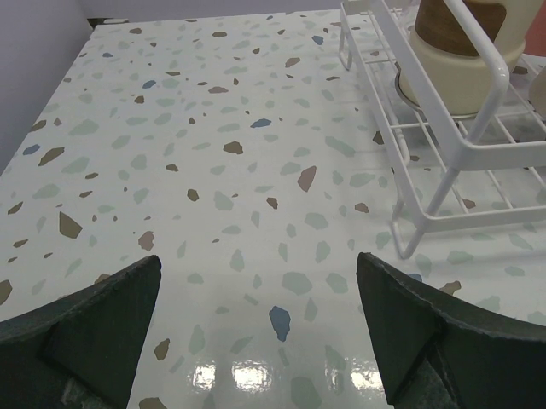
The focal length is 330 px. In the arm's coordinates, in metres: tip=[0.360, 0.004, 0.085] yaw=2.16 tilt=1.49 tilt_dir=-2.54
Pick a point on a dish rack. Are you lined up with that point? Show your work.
Dish rack: pixel (457, 145)
Going straight down, the gripper lands at: (275, 317)
Error right in the picture: about 0.086 m
Error up in the picture: about 0.034 m
Picture right, in the arm's axes = (cos(yaw), sin(yaw)) = (cos(2.16), sin(2.16)) = (-0.556, 0.831)
Picture up, in the arm's axes = (-sin(yaw), cos(yaw)) = (-0.831, -0.556)
Move = error right * picture right + error up * picture up = 0.086 * (-0.556, 0.831) + 0.034 * (-0.831, -0.556) = (-0.076, 0.053) m
Target = tip + move = (0.360, 0.004) + (-0.076, 0.053) = (0.284, 0.057) m
Length of the move = sqrt((-0.076)^2 + 0.053^2) = 0.093 m
Lined up (within 0.02 m)? 0.093 >= 0.02, so no
